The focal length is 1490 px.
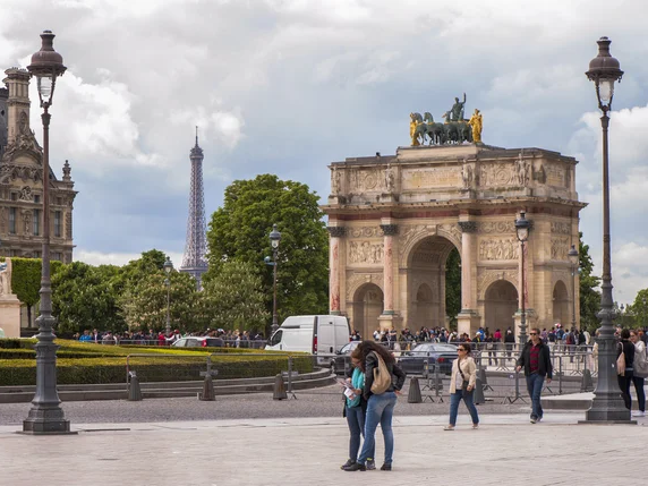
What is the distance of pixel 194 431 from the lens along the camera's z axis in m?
27.6

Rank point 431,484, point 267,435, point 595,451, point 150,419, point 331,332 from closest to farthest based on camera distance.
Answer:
point 431,484
point 595,451
point 267,435
point 150,419
point 331,332

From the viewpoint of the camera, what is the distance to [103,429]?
28.0 m

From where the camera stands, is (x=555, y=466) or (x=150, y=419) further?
(x=150, y=419)

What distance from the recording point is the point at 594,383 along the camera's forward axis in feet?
150

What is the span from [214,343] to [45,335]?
3652 cm

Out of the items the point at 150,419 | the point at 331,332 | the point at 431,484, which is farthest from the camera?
the point at 331,332

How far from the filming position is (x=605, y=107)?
3085 cm

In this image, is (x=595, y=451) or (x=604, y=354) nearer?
(x=595, y=451)

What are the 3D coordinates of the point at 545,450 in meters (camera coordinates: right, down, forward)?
(3.34, 3.12, 22.48)

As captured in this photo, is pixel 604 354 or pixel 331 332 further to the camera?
pixel 331 332

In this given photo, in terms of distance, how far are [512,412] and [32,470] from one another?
17.4 metres

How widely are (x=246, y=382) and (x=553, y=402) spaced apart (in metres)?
10.5

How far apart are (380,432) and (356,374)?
6.43 meters

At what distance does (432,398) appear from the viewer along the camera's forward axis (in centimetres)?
4067

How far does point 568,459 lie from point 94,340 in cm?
6074

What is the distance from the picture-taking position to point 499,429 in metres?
27.8

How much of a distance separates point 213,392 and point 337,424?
27.6ft

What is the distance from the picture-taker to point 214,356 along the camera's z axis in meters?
42.0

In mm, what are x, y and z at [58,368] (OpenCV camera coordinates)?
(-6630, 3138, 37189)

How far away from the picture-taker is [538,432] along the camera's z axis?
2680 cm

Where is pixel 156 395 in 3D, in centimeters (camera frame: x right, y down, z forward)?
(-436, 399, 3892)

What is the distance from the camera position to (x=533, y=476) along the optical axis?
60.4 ft
